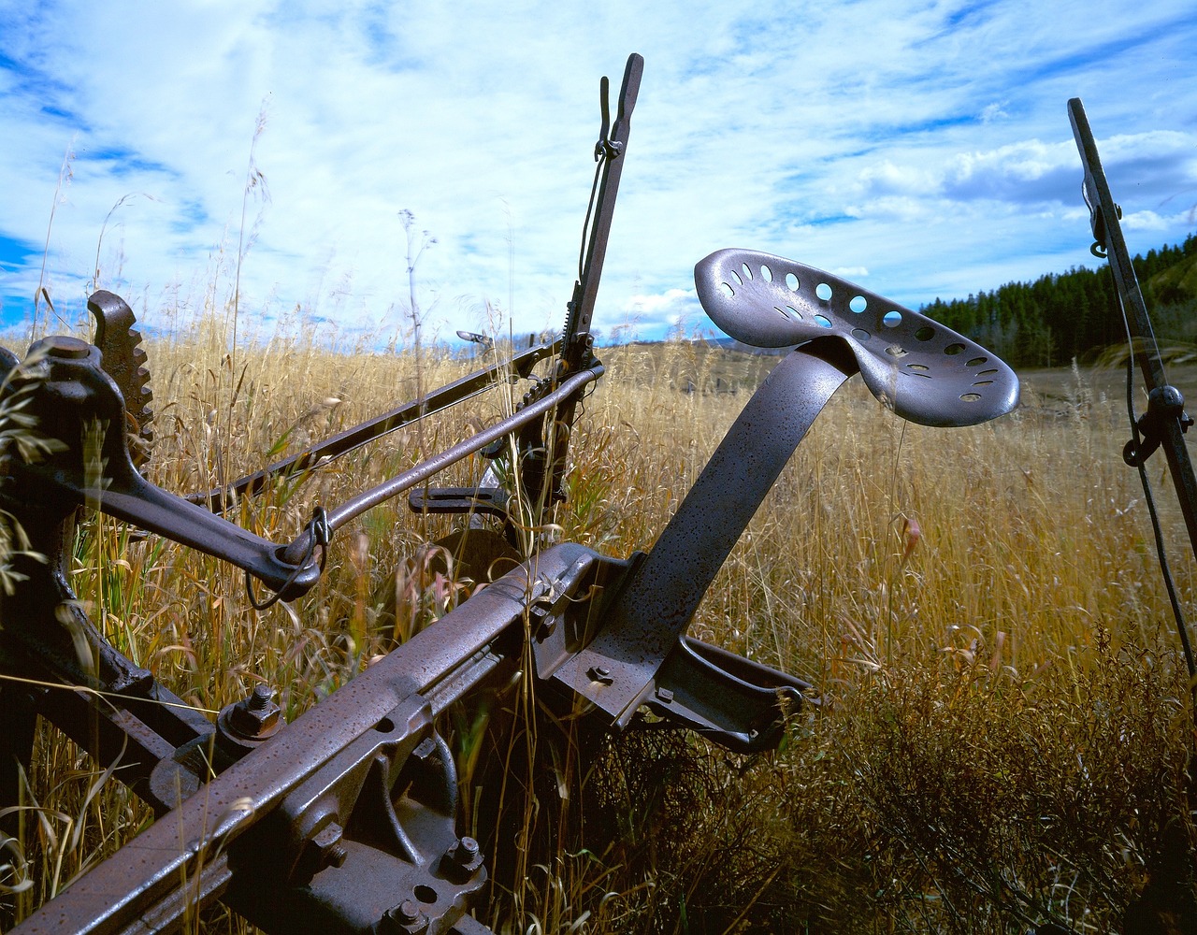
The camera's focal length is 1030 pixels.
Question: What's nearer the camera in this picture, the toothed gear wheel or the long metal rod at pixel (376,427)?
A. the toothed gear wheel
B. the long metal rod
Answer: A. the toothed gear wheel

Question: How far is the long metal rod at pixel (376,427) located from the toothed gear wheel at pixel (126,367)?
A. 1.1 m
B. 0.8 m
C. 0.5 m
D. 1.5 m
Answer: C. 0.5 m

